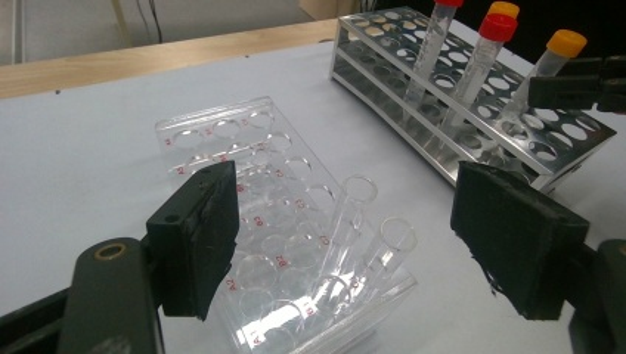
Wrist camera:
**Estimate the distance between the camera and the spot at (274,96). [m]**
0.348 metres

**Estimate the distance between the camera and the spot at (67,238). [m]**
0.214 metres

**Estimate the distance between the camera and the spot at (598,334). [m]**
0.056 metres

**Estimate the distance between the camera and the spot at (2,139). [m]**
0.261 metres

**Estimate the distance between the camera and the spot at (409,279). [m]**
0.148 metres

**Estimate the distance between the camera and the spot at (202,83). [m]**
0.347 metres

